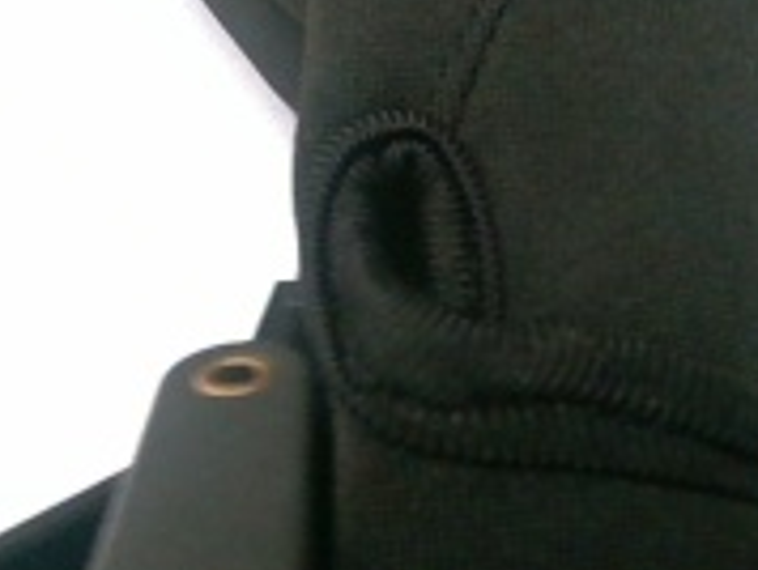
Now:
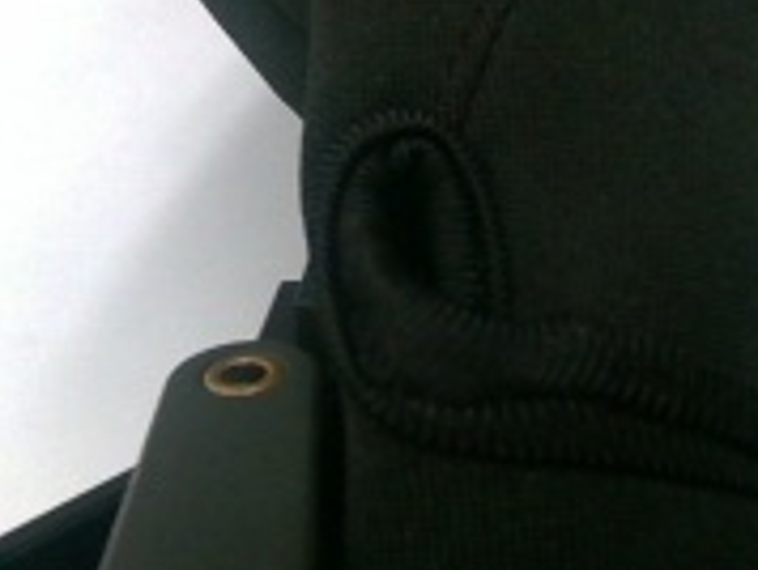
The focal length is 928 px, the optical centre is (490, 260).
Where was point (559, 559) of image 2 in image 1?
moved
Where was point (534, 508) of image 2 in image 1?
moved
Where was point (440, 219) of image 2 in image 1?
moved
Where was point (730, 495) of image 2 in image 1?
on the gripper
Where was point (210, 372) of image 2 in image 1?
on the gripper
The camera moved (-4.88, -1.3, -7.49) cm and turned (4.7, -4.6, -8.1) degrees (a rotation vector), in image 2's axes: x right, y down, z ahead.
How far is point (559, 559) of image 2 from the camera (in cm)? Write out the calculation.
Match in image 1: it moved, so can't triangulate
Depth by eye ≈ 6.4 cm
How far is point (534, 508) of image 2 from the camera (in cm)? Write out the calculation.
Match in image 1: it moved, so can't triangulate
Depth by eye ≈ 6.5 cm
